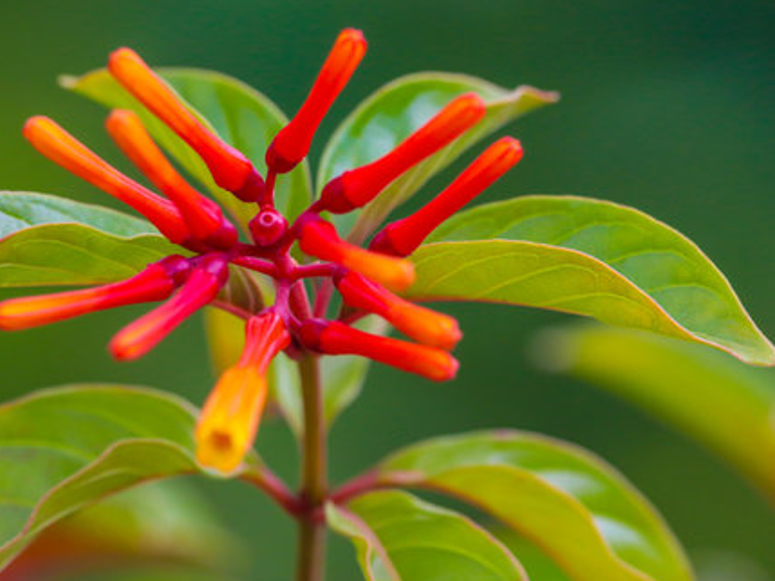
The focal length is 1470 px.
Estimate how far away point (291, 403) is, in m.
0.221
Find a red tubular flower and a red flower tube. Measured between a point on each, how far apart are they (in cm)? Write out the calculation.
Red tubular flower: at (84, 300), depth ~ 14.9 cm
Red flower tube: at (401, 156), depth ~ 16.2 cm
Offset across the image ~ 3.7 cm
Depth offset = 16.2 - 14.9 = 1.3 cm
Distance = sqrt(offset across the image**2 + depth offset**2) = sqrt(3.7**2 + 1.3**2) = 3.9 cm
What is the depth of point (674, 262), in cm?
17.3
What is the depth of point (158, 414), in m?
0.203
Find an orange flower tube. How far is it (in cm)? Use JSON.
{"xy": [239, 397], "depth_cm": 14.3}
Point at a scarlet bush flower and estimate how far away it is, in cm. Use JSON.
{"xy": [268, 242], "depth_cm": 16.6}
